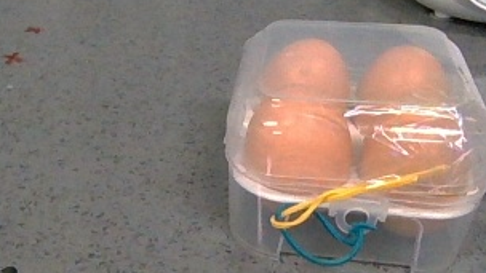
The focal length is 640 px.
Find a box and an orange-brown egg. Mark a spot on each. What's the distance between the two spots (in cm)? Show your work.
Box: pixel (362, 120), depth ≈ 24.0 cm
Orange-brown egg: pixel (298, 147), depth ≈ 22.9 cm
Difference across the image ≈ 2.7 cm
Depth difference = 24.0 - 22.9 = 1.1 cm
Total distance = √(difference across the image² + depth difference²) = √(2.7² + 1.1²) = 2.9 cm
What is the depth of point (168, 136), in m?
0.32
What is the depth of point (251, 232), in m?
0.25
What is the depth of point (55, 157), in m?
0.30
